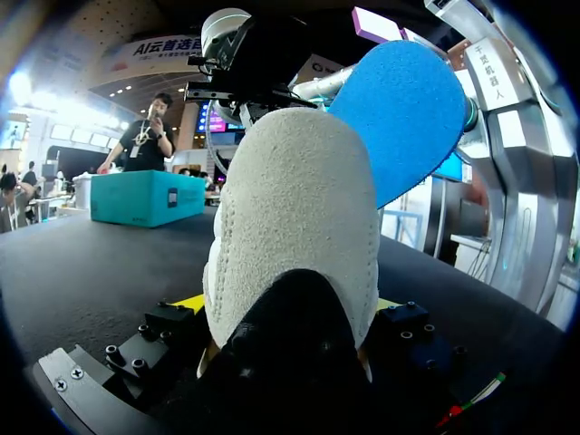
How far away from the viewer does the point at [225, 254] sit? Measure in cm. I'd estimate 6 centimetres.
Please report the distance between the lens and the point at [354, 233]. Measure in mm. 63 millimetres or so.
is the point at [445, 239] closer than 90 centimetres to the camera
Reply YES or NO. NO.
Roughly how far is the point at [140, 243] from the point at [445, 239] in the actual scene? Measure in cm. 224 centimetres or so.
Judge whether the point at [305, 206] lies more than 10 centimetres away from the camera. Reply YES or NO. NO.
